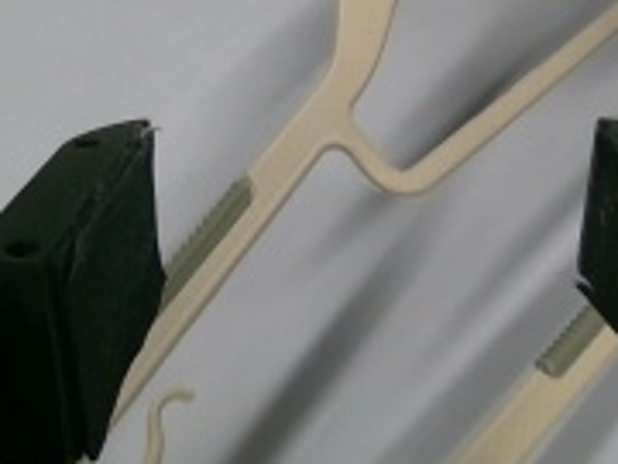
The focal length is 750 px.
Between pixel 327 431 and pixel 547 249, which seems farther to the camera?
pixel 547 249

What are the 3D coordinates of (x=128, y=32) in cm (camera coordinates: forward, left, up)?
(25.2, 6.2, 6.8)

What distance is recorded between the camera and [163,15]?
257mm

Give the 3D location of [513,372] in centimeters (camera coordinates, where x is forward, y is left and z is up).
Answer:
(20.9, -5.7, -3.9)

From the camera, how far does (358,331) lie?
0.695 ft

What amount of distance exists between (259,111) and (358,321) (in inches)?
3.01

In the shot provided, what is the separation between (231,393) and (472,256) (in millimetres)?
81

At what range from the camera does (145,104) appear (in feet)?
0.79

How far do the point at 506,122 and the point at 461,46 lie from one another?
3.6cm

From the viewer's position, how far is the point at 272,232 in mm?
224

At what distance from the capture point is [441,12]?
26.4cm

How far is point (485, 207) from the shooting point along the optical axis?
0.23 m

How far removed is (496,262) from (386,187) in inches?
1.56

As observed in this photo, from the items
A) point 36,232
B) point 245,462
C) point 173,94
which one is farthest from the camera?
point 173,94

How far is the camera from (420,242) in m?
0.22

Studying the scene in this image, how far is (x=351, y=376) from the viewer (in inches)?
8.12

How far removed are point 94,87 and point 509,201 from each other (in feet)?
0.45

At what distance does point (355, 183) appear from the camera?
232 mm

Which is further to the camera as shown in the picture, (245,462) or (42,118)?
(42,118)

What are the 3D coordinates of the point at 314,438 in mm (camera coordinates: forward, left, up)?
(199, -2, -53)

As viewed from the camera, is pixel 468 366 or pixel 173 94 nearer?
pixel 468 366

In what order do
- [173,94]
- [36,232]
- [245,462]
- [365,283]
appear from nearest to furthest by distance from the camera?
1. [36,232]
2. [245,462]
3. [365,283]
4. [173,94]

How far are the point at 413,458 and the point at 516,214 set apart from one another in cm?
8.1
